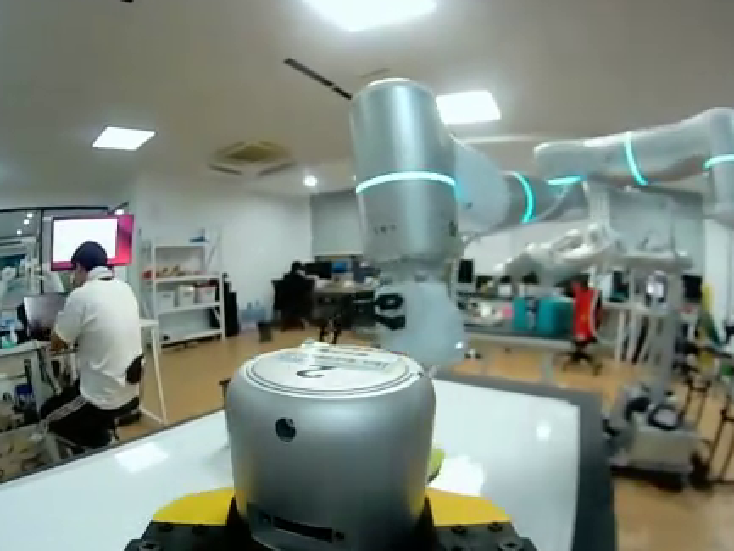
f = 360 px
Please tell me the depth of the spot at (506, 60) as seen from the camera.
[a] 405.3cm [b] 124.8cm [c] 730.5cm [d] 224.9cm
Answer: [d] 224.9cm
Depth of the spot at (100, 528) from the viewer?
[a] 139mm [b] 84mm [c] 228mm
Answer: [c] 228mm
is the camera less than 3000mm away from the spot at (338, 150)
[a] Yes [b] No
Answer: [b] No
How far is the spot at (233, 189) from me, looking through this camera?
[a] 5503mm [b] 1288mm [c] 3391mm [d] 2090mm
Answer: [a] 5503mm
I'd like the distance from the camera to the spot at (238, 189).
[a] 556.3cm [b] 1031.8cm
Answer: [a] 556.3cm
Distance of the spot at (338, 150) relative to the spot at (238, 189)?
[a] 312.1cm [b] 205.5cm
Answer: [b] 205.5cm
